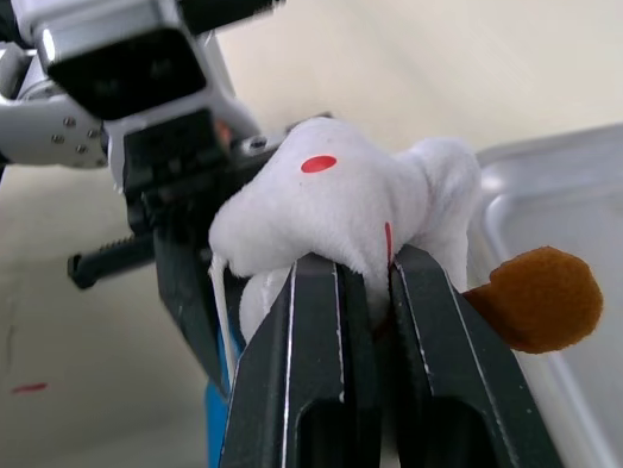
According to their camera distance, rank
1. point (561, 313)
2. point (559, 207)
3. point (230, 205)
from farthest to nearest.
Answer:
point (559, 207), point (230, 205), point (561, 313)

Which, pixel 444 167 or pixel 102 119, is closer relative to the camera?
pixel 444 167

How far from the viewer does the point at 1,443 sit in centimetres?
20.6

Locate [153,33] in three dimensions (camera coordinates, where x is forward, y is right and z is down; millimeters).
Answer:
(129, -44, -56)

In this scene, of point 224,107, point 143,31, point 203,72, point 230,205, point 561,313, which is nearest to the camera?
point 561,313

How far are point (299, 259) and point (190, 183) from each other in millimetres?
92

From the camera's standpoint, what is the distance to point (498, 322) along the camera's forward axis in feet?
0.27

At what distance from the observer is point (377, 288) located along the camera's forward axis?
80 millimetres

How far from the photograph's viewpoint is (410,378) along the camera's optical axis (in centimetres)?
6.3

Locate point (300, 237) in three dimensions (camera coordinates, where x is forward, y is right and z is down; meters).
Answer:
(0.086, -0.002, 0.001)

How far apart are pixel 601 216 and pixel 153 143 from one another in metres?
0.23

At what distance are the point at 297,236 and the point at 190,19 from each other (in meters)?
0.12

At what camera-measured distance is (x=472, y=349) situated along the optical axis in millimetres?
64

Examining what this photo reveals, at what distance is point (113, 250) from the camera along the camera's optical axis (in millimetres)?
179

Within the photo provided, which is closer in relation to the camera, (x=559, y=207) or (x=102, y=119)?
(x=102, y=119)

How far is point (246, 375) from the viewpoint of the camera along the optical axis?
6.2 cm

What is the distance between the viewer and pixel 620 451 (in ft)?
0.59

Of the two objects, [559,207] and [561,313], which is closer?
[561,313]

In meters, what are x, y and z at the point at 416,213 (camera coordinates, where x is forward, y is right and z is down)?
(0.094, 0.021, -0.004)

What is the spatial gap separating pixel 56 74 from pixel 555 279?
0.13m

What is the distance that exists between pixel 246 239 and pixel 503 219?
7.62 inches

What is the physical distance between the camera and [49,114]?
221 mm
